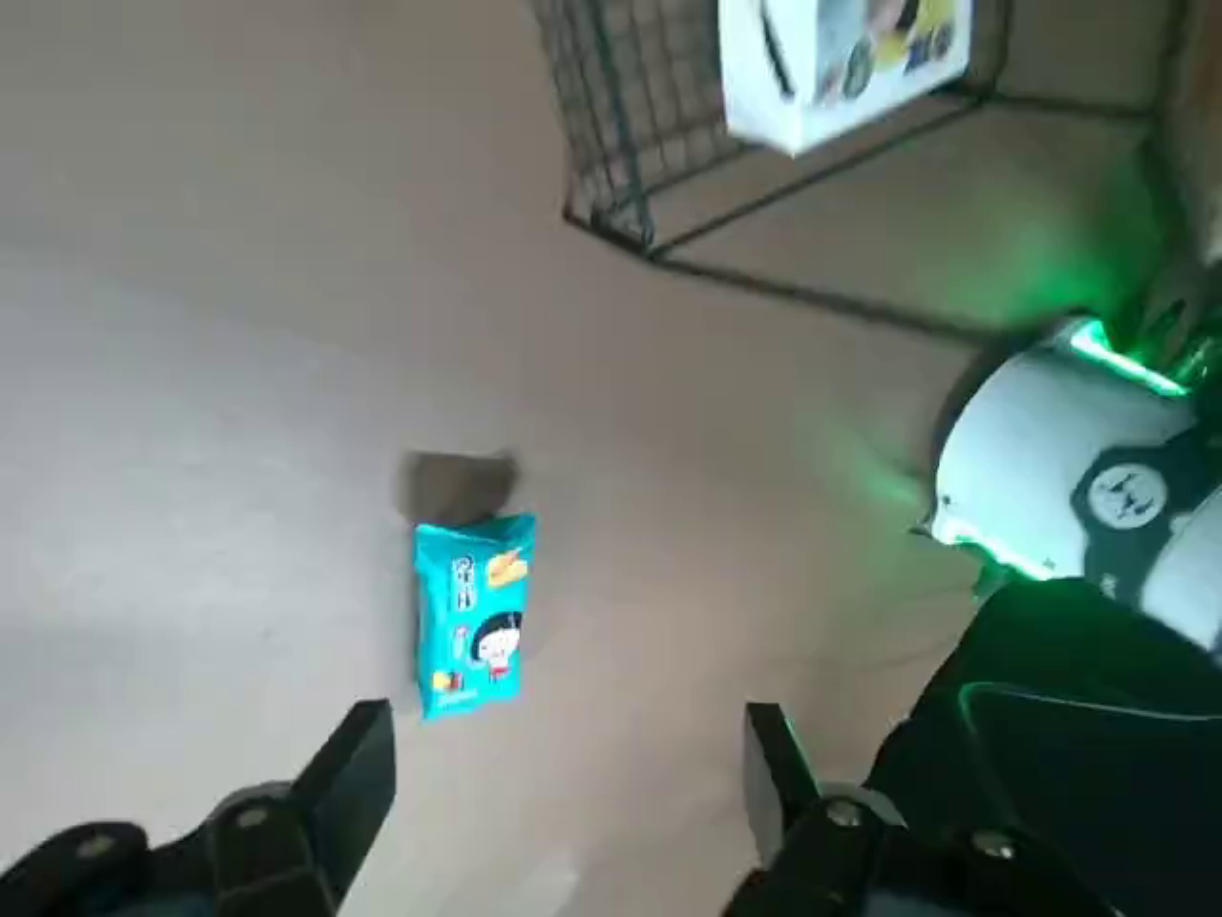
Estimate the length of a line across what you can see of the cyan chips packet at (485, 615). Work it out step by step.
Physical size: about 4.6 cm
Edge pixels: (421, 617), (523, 615)
Size in pixels = sqrt((523 - 421)^2 + (617 - 615)^2) = 102 px
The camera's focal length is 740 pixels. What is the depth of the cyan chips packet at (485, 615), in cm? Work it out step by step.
Distance from the camera = focal length * physical size / size in pixels = 740 * 4.6 / 102 = 33.4 cm
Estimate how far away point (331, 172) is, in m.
0.251
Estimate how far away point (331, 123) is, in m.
0.243
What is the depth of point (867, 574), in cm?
55.9
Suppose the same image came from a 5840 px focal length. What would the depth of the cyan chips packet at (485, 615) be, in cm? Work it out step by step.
Distance from the camera = focal length * physical size / size in pixels = 5840 * 4.6 / 102 = 263.4 cm
